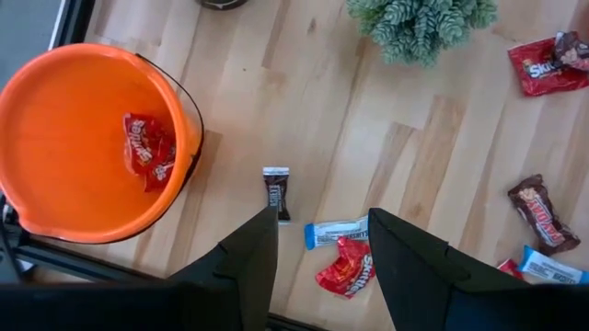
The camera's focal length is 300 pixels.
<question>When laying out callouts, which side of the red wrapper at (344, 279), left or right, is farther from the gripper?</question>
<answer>right</answer>
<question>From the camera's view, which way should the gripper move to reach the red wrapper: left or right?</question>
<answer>right</answer>
